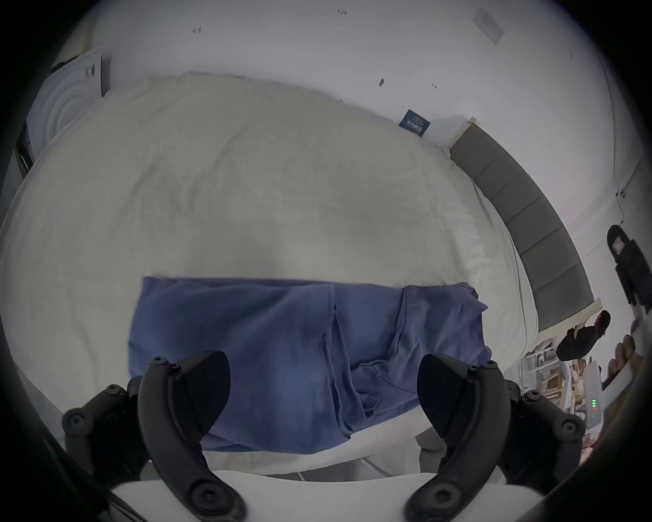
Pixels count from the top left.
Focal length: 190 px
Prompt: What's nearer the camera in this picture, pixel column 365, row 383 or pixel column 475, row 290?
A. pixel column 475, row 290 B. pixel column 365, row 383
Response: B

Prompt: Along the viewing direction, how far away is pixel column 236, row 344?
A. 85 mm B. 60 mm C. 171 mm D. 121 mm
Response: C

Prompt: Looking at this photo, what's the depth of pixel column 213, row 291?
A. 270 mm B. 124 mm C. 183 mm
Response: C

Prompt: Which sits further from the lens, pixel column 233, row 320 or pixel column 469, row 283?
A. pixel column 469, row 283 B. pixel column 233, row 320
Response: A

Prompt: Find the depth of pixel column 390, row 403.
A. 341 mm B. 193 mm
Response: B

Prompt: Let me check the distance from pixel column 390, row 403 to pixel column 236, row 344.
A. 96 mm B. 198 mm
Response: B

